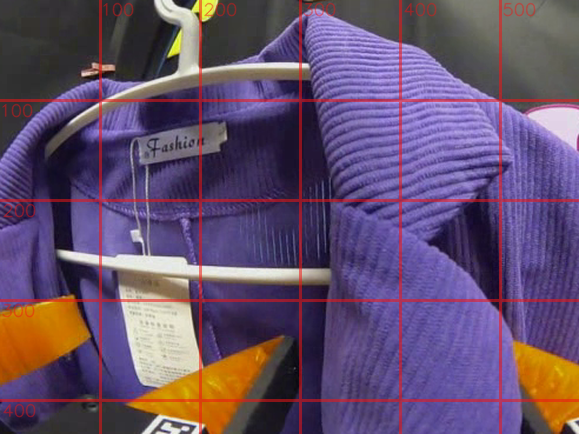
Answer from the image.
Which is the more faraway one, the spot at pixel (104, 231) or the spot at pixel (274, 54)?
spot at pixel (104, 231)
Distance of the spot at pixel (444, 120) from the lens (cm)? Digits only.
10.0
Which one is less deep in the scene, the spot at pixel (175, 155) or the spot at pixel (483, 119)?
spot at pixel (483, 119)
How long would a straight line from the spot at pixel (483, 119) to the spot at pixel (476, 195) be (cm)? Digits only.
2.9
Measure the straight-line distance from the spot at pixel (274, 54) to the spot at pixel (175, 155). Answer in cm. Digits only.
7.0
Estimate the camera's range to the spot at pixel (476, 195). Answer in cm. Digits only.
10.1
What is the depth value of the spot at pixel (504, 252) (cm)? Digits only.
10.0
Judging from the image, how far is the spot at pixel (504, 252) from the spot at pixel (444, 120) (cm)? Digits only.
4.9
